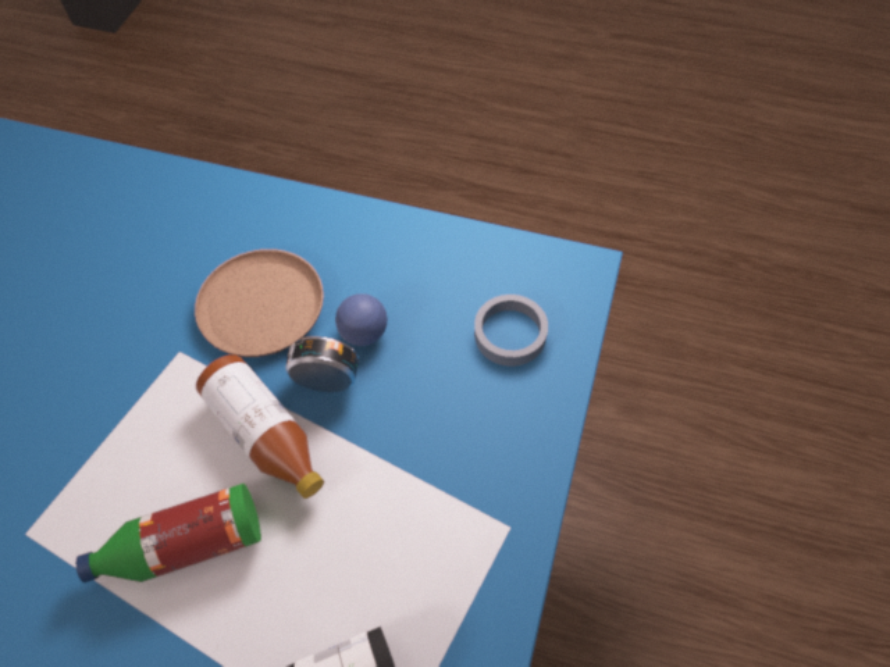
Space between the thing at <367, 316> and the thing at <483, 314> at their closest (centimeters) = 11.2 centimeters
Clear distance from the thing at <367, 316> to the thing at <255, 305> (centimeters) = 3.0 centimeters
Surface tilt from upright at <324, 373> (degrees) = 0 degrees
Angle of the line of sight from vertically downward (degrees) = 31 degrees
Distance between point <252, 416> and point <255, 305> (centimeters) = 20.6 centimeters
